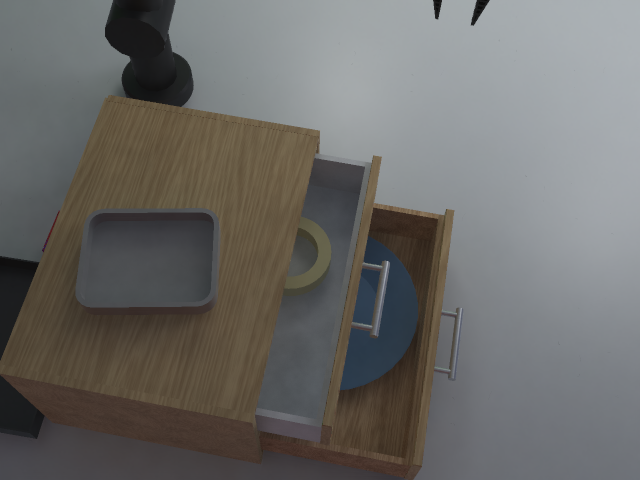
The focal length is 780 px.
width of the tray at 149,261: 166 millimeters
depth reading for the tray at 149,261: 955 millimeters
